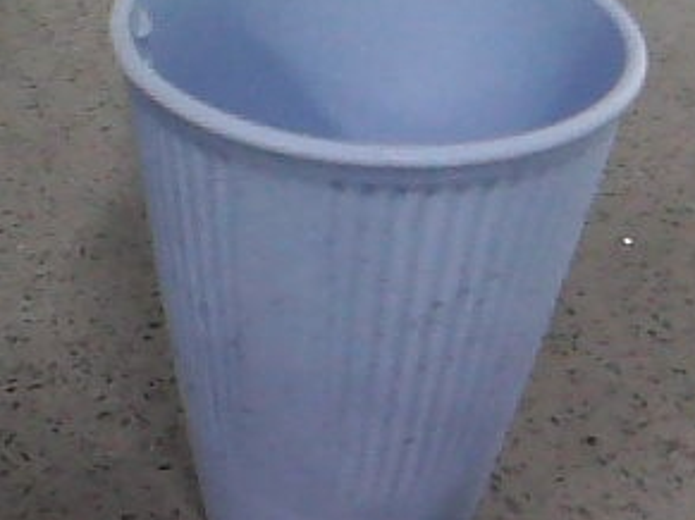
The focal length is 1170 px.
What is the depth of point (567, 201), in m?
0.166
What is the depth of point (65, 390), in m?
0.263
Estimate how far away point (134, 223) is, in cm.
31.9
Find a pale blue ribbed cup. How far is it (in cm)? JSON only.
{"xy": [380, 108], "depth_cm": 21.7}
